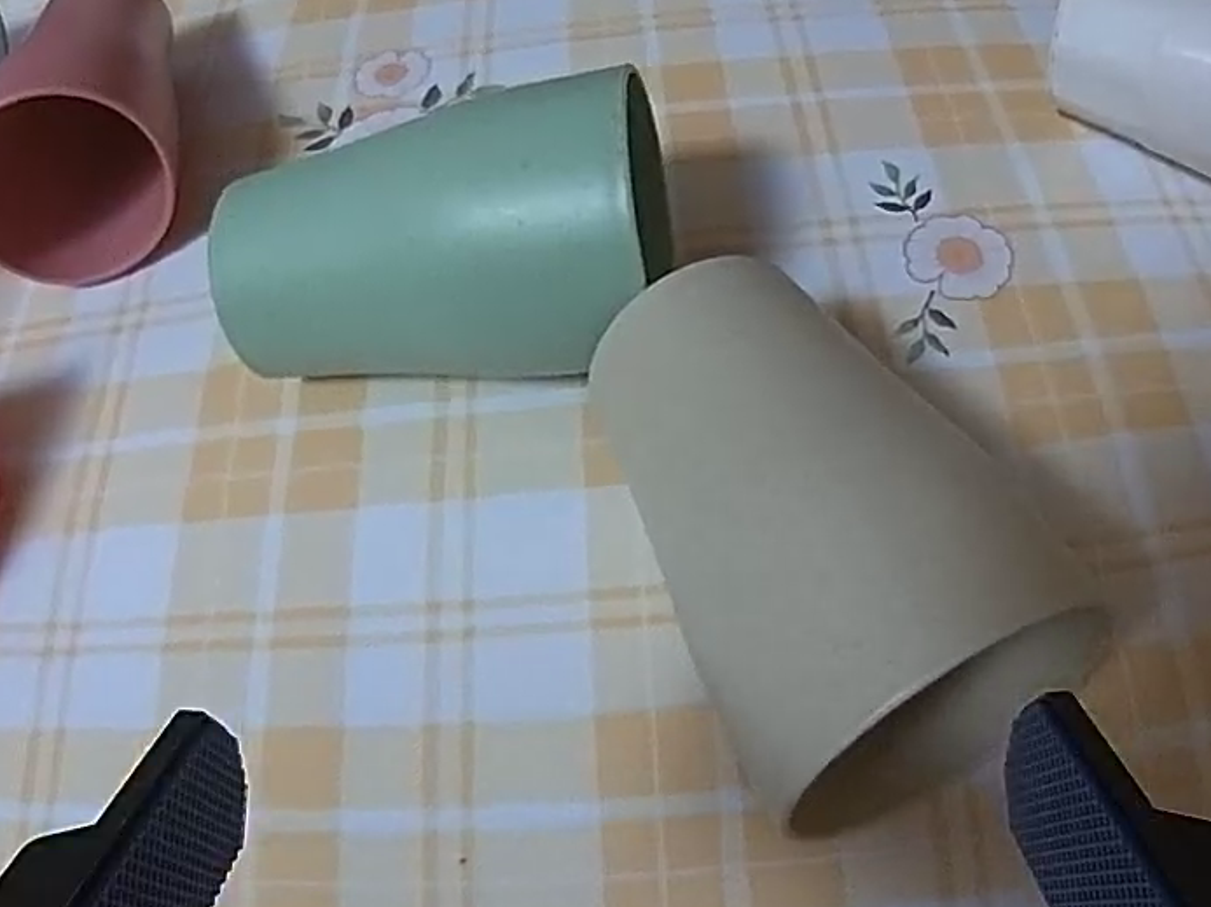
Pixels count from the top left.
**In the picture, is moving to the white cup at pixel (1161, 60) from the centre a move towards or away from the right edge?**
towards

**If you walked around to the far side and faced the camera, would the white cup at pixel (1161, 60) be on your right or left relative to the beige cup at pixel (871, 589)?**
left

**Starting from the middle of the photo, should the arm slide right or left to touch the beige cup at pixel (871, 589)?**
right

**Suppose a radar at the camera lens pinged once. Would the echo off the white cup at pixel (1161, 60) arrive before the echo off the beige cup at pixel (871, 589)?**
no

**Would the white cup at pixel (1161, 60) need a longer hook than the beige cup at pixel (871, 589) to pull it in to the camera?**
yes

